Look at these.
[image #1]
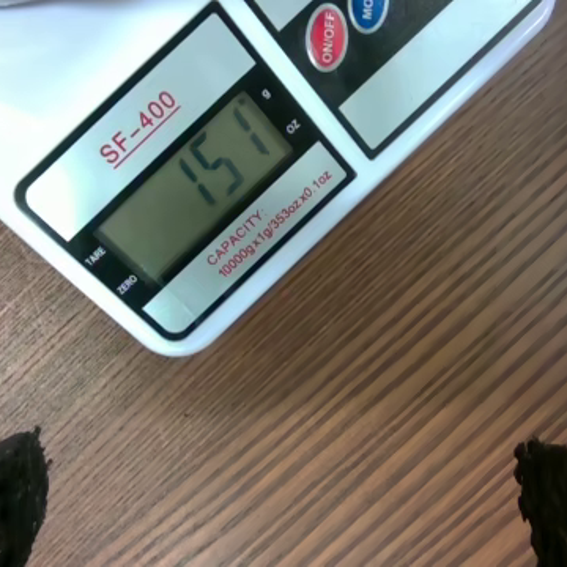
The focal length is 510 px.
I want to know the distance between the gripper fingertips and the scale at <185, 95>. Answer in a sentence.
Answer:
I estimate 89 mm.
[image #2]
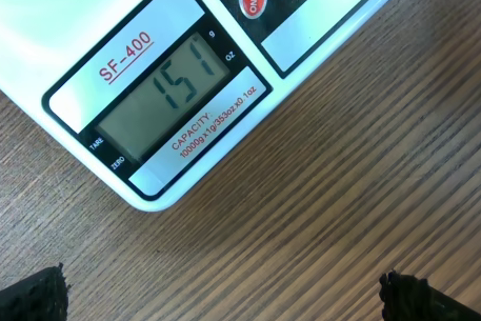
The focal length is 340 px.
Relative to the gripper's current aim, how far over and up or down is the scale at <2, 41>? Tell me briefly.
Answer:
77 mm left and 60 mm up in the tool frame.
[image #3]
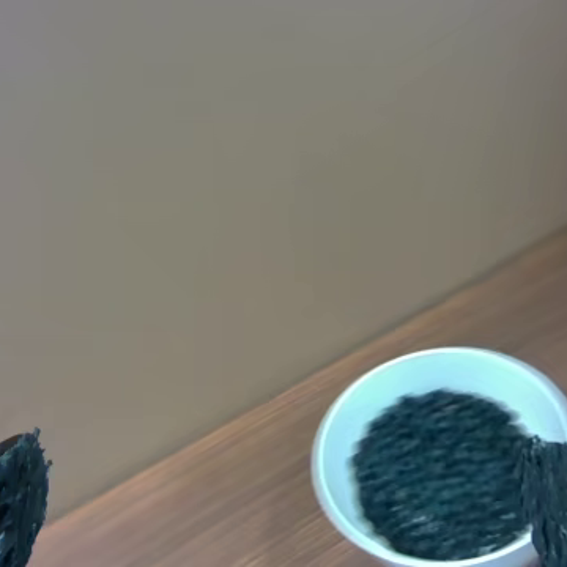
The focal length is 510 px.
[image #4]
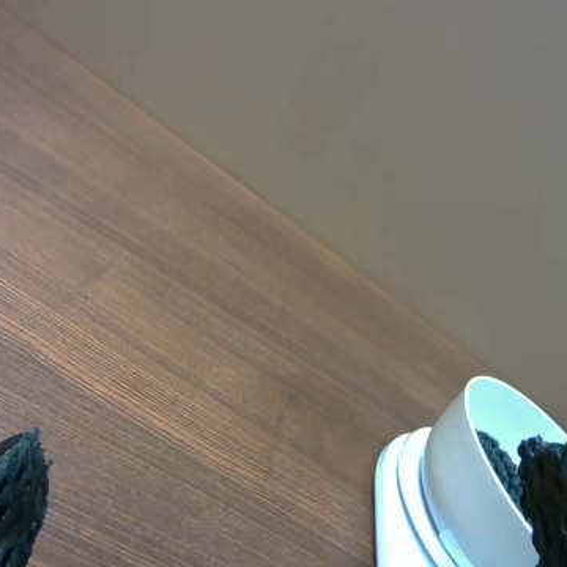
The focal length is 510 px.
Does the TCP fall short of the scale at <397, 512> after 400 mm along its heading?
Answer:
no
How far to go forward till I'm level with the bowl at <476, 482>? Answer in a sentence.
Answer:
It's 140 mm.
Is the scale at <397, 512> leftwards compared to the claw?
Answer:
no
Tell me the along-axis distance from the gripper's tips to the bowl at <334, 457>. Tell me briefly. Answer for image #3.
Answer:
211 mm.
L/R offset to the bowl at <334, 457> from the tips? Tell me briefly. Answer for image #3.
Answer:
Should be 28 mm right.
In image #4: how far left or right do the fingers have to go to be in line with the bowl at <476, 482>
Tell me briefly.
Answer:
Roughly 103 mm right.
